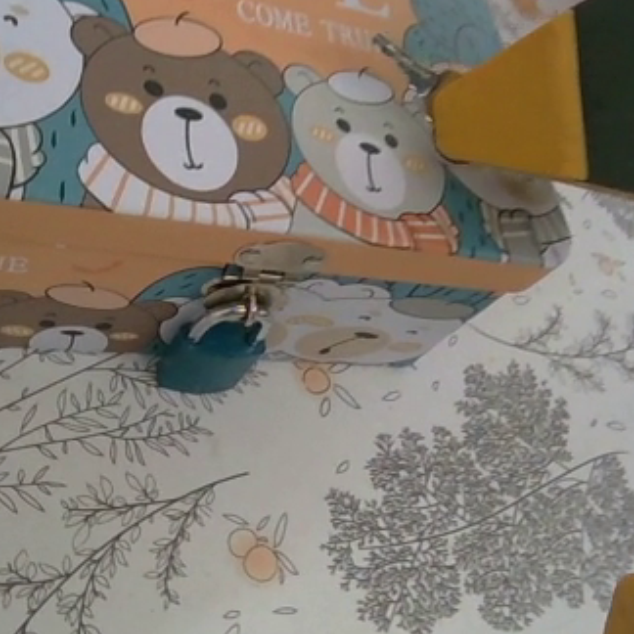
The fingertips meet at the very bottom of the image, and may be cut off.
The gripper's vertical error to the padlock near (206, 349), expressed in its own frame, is 0.8 in down.
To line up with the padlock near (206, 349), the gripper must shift left.
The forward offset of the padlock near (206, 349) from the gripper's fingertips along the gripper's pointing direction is 4.5 in.
